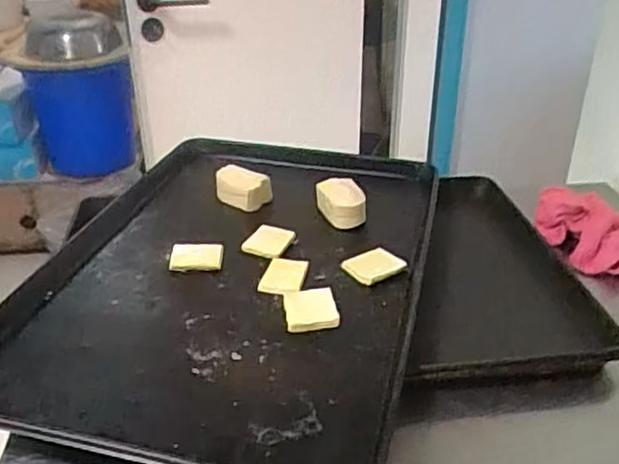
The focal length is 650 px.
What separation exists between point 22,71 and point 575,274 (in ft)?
6.611

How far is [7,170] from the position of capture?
7.786ft

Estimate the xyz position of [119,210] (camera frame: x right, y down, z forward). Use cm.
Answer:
(-24.7, -2.8, 84.3)

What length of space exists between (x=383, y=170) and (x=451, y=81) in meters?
1.275

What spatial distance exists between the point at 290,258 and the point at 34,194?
1.877 meters

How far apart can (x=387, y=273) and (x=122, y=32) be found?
1991mm

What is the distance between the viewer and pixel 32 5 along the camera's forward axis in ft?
8.376

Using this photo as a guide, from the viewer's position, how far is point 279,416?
55.5 centimetres

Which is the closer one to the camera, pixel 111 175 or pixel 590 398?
pixel 590 398

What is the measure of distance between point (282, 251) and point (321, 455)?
297mm

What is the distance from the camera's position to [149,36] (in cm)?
159.3

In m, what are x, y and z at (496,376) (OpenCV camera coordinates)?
(0.183, 0.141, 0.638)

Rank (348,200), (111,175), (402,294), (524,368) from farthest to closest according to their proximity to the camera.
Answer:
(111,175), (348,200), (402,294), (524,368)

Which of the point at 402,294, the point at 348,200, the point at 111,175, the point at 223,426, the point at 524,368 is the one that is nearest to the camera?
the point at 223,426

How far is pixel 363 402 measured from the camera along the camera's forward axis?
1.858 feet

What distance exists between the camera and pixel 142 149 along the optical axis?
7.411ft

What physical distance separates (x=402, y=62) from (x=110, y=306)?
4.642 ft

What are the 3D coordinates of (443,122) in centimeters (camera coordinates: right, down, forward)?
(45.6, -37.3, 222.9)

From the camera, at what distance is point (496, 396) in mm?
646

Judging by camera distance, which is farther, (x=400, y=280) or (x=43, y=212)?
(x=43, y=212)

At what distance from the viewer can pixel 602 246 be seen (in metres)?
0.811

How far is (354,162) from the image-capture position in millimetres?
939

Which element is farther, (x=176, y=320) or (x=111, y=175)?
(x=111, y=175)
